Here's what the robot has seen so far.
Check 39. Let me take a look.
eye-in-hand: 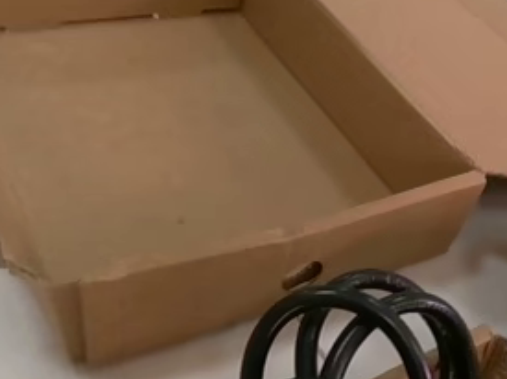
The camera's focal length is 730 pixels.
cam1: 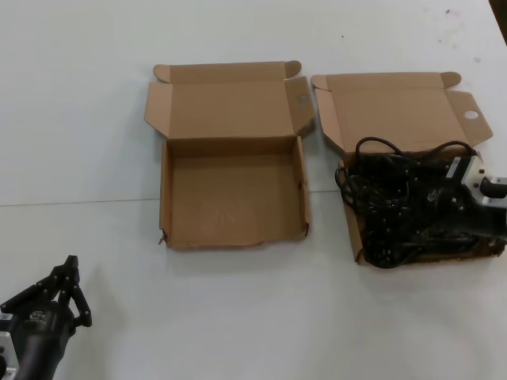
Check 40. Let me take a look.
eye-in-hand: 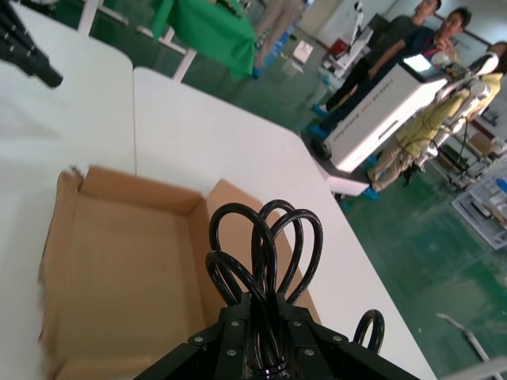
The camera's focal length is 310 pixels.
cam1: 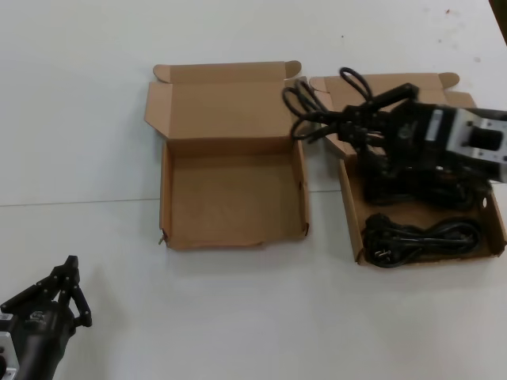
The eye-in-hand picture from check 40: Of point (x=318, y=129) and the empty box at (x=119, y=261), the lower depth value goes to the empty box at (x=119, y=261).
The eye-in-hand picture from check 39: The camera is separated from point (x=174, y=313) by 0.276 m.
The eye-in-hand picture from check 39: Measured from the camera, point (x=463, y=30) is 0.491 m away.
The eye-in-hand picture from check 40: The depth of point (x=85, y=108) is 0.556 m.
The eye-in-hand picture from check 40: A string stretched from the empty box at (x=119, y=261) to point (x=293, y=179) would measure 0.577 m.
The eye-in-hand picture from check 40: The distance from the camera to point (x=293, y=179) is 0.888 m.
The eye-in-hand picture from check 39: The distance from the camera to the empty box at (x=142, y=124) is 0.395 m.
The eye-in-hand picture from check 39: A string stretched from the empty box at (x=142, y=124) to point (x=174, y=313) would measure 0.146 m.
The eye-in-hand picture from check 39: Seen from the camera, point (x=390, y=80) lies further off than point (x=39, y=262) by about 0.055 m.
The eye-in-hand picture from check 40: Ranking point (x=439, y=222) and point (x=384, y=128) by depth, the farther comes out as point (x=439, y=222).
